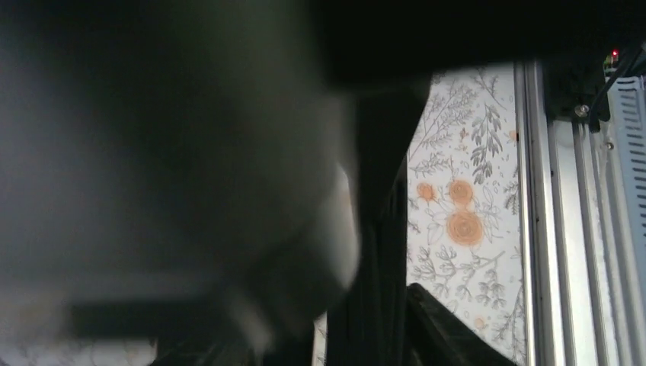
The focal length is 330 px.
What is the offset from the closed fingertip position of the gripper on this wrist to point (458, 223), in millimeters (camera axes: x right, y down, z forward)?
(145, 10, 263)

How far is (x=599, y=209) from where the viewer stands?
14.18 inches

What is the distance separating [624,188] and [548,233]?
4.23 inches

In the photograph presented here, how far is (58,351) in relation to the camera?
31.5cm

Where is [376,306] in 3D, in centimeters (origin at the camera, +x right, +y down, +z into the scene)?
(1.3, 3.1, 8.2)

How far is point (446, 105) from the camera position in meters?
0.409

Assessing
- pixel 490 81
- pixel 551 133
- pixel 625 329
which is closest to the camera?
pixel 625 329

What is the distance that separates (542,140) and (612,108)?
0.103 metres

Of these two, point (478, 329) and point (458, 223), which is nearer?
point (478, 329)

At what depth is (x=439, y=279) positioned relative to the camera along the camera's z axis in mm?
339

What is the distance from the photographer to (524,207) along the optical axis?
1.194 ft

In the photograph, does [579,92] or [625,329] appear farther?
[579,92]

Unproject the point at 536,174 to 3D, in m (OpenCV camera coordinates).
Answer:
(0.245, -0.008, 0.377)

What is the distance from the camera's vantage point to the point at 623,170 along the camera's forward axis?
0.375 metres

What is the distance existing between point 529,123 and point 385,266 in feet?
1.322

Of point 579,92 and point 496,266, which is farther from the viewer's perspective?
point 579,92

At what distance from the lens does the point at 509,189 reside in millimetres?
372

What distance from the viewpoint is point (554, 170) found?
0.379m

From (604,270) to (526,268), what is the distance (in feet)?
0.260

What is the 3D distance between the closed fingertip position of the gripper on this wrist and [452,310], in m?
0.283

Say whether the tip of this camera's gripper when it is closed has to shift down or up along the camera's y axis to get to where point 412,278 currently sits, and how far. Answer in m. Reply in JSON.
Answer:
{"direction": "down", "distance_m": 0.065}

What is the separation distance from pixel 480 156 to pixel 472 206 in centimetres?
6.3

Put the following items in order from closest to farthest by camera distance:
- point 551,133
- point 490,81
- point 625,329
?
1. point 625,329
2. point 551,133
3. point 490,81

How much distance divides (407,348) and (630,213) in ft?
1.370

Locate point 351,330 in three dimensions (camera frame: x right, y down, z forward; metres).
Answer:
(0.007, 0.036, 0.080)

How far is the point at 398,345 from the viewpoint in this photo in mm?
81
